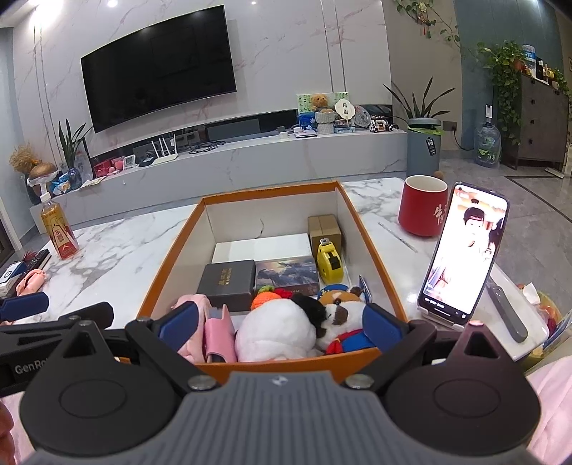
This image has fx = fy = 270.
- How far are the tape measure located at (x=330, y=261) and the spot at pixel (x=497, y=310) from each other? A rough figure will do.
- 227 millimetres
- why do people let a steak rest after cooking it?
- resting helps the meat hold on to its juices when you cut it.
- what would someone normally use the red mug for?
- it's normally used for drinking things like coffee or tea.
- In terms of distance to the camera, which is greater: the dark case located at (x=227, y=281) or the plush toys located at (x=286, y=331)?
- the dark case
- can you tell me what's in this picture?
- a black gripper faces an open box of plush toys and small boxes on a white marble-look table, with a phone and a mug nearby and a wall-mounted tv in the background.
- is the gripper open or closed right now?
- it's open
- Give me the range from the camera to the tape measure located at (x=330, y=261). A rough figure will do.
- 309 millimetres
